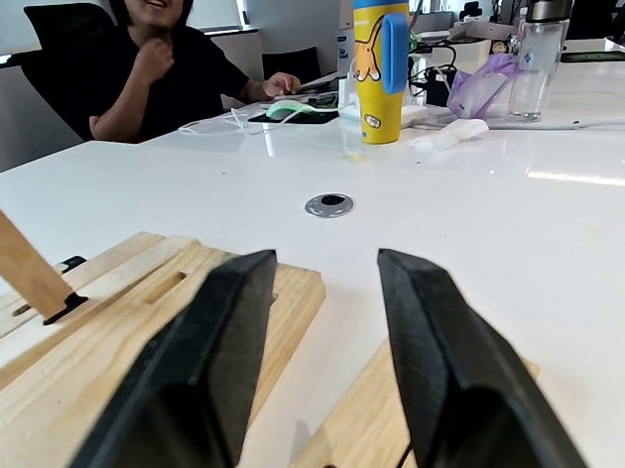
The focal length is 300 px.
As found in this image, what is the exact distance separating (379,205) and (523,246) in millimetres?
145

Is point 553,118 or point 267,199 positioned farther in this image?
point 553,118

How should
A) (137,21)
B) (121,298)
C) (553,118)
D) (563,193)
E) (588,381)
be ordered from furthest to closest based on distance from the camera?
(137,21) → (553,118) → (563,193) → (121,298) → (588,381)

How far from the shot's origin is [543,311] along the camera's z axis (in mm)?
197

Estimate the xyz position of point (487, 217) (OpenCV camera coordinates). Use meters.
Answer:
(0.175, -0.016, 0.301)

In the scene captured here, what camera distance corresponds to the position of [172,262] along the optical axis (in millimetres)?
247

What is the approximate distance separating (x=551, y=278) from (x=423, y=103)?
2.160 ft

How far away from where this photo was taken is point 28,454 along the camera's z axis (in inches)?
5.09

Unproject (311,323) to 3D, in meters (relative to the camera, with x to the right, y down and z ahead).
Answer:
(-0.001, 0.064, 0.212)

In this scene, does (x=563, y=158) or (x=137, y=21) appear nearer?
(x=563, y=158)

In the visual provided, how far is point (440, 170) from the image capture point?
41.3 cm

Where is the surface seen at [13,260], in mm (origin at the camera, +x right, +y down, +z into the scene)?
(-174, 15, 176)

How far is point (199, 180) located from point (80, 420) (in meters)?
0.385

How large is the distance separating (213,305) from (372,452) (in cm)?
10.6

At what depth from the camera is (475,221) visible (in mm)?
296

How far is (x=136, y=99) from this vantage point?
0.867 metres

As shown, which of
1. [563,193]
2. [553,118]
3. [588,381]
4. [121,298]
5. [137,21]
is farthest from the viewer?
[137,21]

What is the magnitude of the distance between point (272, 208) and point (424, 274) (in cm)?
31.4

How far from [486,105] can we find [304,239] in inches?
17.99

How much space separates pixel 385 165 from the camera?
451 millimetres

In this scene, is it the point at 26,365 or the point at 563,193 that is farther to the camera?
the point at 563,193

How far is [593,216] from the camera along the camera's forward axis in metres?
0.278

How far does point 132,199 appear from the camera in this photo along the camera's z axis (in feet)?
1.444
